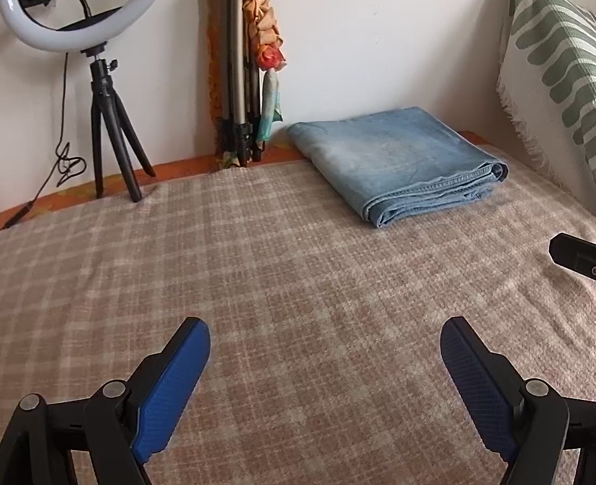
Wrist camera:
Operator: How far is it from the surface at x=441, y=392 over to the surface at x=199, y=92? Tell me briefly.
Robot: The distance of the surface at x=441, y=392 from the surface at x=199, y=92 is about 516 mm.
Operator: Tell me the distance from the viewpoint to the surface at x=496, y=482. Tell me briefly.
Robot: The camera sees the surface at x=496, y=482 at a depth of 152 mm.
Operator: Measured from the camera, is the surface at x=356, y=473 farther than the surface at x=199, y=92?
Robot: no
